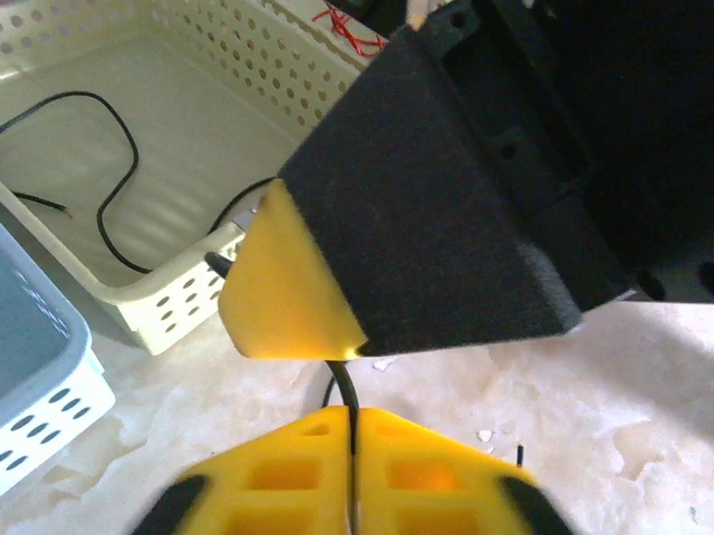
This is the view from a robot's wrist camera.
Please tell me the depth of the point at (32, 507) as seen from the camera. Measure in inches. About 7.8 inches.
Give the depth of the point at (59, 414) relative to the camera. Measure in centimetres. Close to 18.5 centimetres.
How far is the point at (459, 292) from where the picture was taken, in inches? Roughly 2.7 inches.
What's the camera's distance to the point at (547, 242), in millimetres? The point at (547, 242) sits about 71 millimetres away.
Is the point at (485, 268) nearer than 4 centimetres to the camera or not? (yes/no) no
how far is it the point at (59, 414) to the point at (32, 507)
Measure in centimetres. That's roughly 5.4 centimetres.
